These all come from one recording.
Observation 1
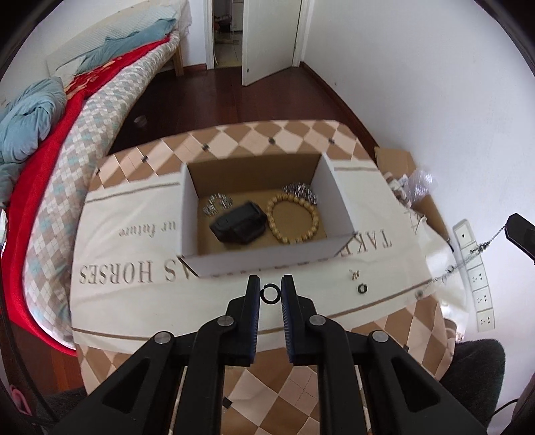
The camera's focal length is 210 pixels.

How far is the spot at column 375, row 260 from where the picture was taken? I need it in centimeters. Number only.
26.1
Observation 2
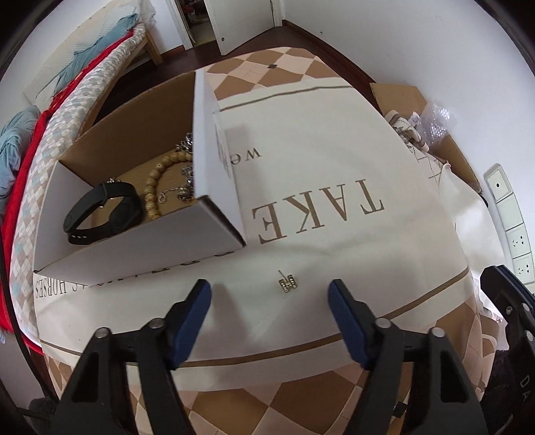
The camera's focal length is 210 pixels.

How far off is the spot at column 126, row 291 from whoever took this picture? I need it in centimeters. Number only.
13.7
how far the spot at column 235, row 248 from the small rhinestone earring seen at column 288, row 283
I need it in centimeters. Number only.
4.2
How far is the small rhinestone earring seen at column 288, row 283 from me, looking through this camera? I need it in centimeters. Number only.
12.7
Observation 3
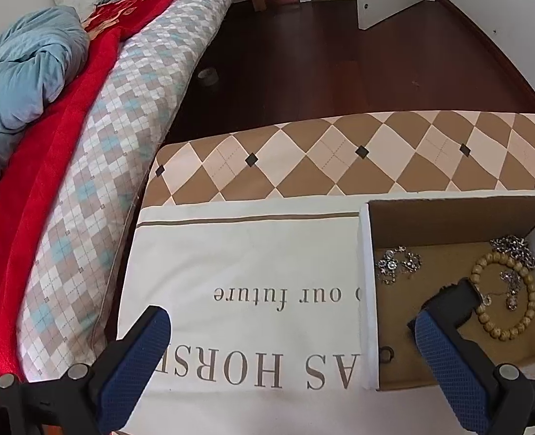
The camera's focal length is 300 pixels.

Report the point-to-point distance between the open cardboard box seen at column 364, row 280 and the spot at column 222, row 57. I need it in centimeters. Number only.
149.8
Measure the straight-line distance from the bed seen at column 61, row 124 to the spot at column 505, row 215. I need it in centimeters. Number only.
59.9
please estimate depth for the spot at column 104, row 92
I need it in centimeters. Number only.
46.2
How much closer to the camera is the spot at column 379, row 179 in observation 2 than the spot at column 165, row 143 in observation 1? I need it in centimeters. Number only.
19.1
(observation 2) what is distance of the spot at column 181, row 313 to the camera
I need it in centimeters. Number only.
8.0
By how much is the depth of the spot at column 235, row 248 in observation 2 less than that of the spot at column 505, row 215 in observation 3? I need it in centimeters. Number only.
5.0
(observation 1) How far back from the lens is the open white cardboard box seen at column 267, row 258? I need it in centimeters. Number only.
20.8
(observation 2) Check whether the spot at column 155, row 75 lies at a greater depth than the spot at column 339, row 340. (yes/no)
Yes.
